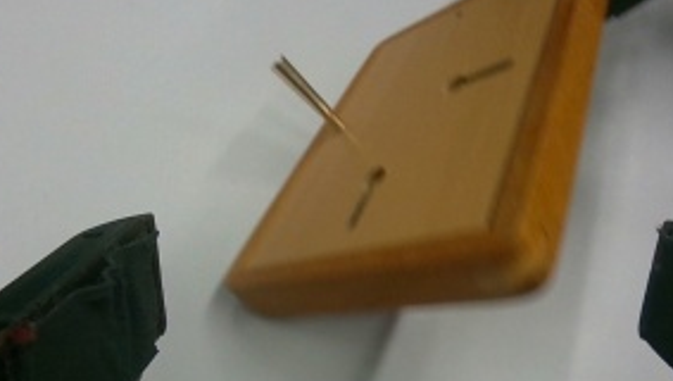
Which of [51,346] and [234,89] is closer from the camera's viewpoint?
[51,346]

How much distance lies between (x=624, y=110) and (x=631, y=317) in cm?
13.6

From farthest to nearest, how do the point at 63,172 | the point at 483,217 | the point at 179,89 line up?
the point at 179,89 → the point at 63,172 → the point at 483,217

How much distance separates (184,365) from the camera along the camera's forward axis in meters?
0.187

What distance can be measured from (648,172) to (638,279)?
0.070 metres

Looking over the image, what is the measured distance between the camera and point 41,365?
0.061 metres

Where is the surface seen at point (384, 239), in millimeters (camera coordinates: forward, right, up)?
(141, 13, -14)

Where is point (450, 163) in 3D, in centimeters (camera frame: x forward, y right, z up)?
(15.0, 3.3, 0.8)

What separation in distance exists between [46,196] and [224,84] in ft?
0.343

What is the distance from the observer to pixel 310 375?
187mm

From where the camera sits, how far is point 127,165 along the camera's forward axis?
24.5cm

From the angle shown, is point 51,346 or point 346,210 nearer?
point 51,346

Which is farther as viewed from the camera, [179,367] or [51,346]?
[179,367]

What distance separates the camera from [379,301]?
0.147 metres

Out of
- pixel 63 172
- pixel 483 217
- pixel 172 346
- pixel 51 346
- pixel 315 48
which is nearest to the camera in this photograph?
pixel 51 346

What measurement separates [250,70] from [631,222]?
8.34 inches

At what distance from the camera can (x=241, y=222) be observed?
228mm

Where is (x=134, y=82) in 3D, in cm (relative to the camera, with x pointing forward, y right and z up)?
(28.0, -10.7, 5.7)

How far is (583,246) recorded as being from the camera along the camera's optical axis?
0.760 ft

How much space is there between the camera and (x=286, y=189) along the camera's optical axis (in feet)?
0.702

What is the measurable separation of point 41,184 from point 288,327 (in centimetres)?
13.1

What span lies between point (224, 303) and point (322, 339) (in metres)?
0.041

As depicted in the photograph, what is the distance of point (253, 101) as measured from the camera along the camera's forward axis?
0.277 meters
